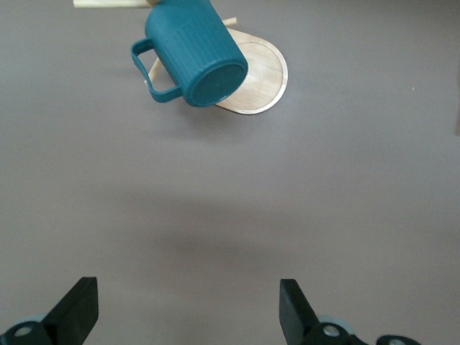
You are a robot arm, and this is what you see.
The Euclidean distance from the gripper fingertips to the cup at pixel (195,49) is 218 mm.
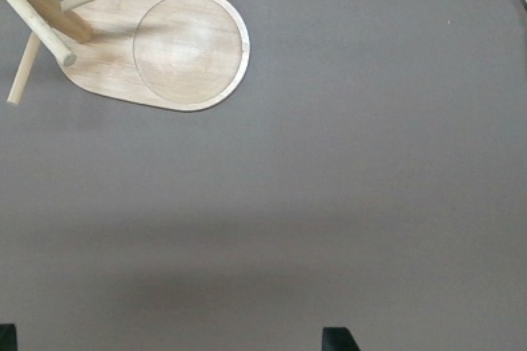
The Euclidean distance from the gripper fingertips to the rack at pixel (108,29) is 448 mm.
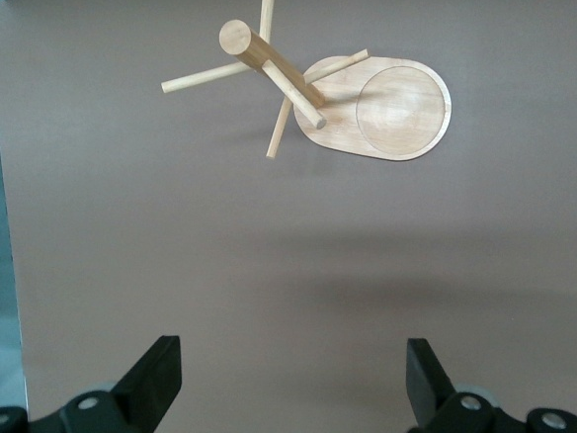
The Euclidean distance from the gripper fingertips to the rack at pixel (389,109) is 417 mm.
